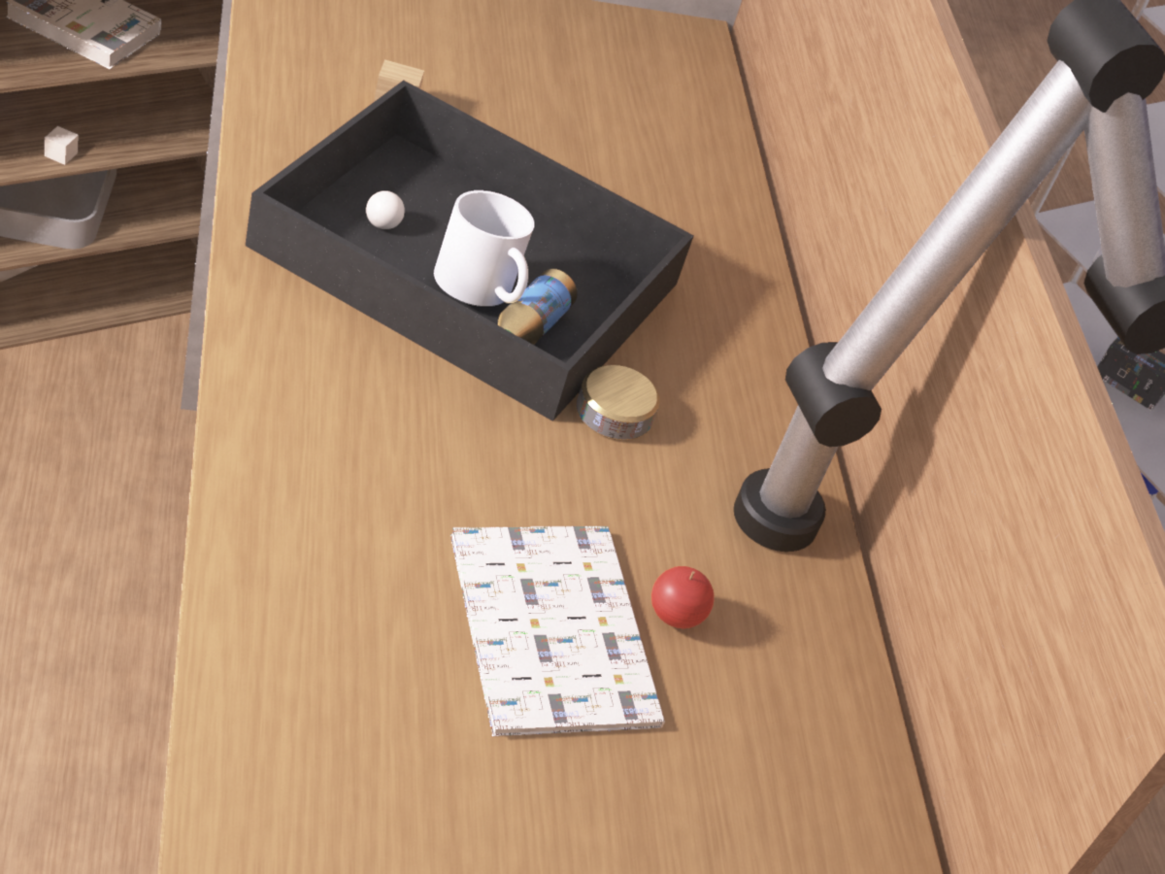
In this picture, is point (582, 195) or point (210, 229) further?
point (210, 229)

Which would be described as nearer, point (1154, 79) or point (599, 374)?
point (1154, 79)

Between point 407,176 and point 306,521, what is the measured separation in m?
0.563

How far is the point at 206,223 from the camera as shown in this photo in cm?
272.0

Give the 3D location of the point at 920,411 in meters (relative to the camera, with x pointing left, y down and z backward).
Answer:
(-0.336, -0.026, -1.782)

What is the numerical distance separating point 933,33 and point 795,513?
0.513 m

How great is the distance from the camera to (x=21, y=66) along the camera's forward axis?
2.676m

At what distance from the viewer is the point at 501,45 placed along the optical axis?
2.366m

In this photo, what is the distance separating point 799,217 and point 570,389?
465mm

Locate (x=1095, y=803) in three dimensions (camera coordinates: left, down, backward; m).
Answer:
(-0.397, 0.284, -1.387)

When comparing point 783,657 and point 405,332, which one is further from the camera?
point 405,332

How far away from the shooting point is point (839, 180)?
2.070 metres

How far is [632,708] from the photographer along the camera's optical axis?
1.641 m

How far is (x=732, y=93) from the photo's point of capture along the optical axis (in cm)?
241.3

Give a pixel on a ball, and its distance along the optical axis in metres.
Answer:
(384, 210), 2.013 metres

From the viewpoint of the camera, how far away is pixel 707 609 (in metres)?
1.708

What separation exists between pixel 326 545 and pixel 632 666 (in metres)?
0.312

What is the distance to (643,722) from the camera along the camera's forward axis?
5.356ft

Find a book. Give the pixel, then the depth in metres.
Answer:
(553, 630), 1.683 metres
